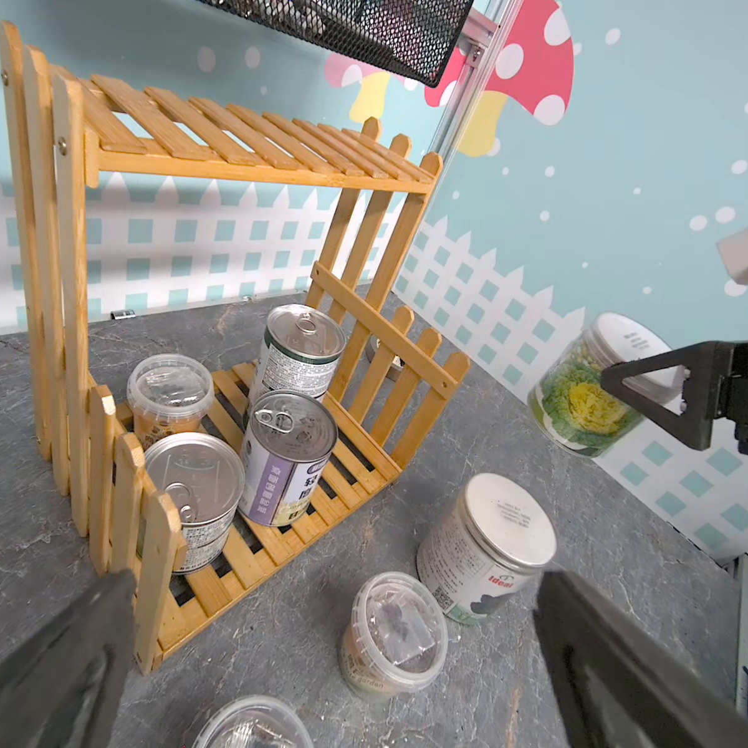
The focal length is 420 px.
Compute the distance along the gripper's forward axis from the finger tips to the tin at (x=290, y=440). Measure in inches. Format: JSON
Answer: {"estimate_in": 8.1}
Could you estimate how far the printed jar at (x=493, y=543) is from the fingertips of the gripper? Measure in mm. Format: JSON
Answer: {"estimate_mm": 277}
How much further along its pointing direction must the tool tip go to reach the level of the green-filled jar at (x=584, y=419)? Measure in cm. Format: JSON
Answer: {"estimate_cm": 24.4}
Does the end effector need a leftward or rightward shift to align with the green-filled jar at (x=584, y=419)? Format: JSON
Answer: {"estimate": "right"}
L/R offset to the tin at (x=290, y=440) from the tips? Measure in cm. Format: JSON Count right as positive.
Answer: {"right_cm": -3.3}
